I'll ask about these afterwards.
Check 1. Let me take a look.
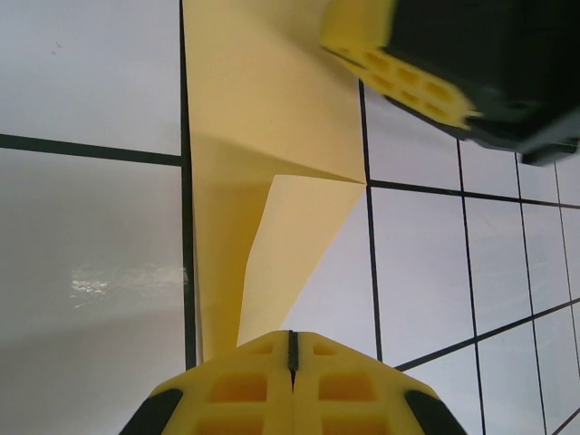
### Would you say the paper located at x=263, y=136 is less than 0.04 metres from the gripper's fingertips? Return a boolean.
False

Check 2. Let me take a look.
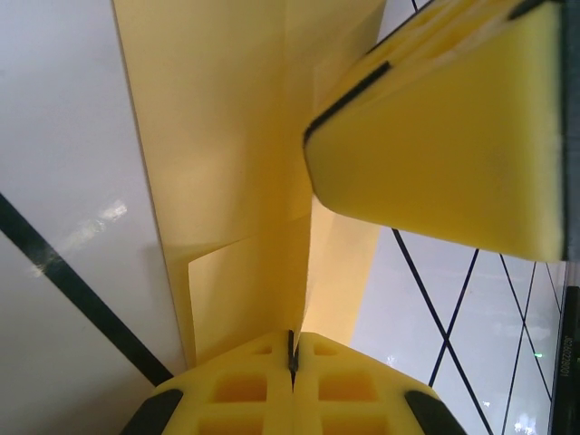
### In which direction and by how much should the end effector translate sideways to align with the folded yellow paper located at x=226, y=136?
Left: 0.018 metres

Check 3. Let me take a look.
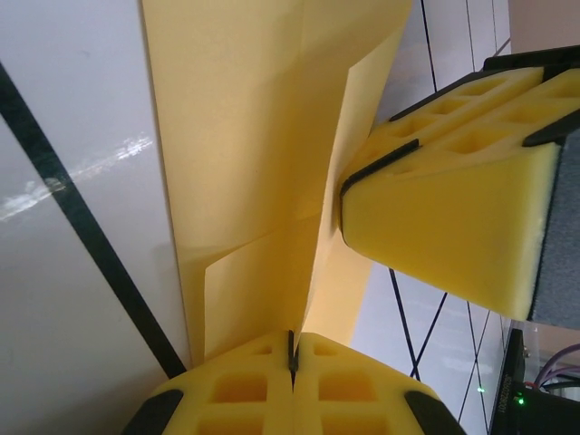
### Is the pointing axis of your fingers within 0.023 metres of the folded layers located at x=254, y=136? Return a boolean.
False

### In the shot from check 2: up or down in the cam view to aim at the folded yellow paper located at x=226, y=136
Up

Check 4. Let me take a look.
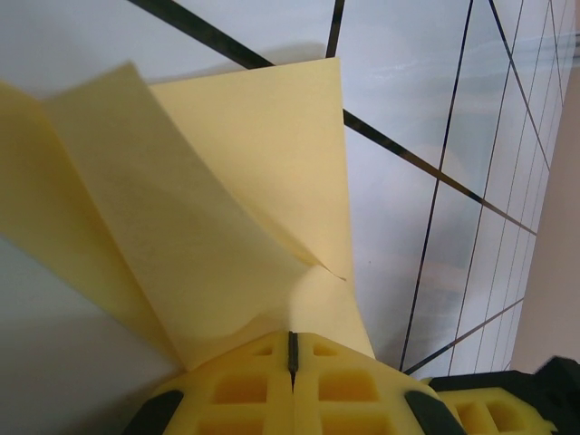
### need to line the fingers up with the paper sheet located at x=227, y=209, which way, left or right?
Left

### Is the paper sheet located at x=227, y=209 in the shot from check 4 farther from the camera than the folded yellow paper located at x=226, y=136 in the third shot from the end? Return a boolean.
False

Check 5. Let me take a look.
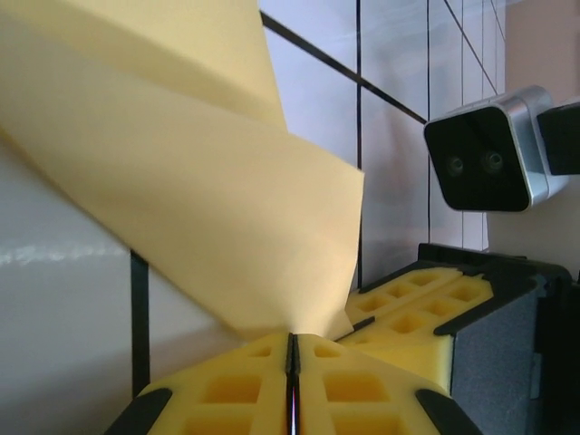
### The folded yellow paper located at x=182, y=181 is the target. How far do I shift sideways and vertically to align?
Left: 0.024 metres, up: 0.046 metres

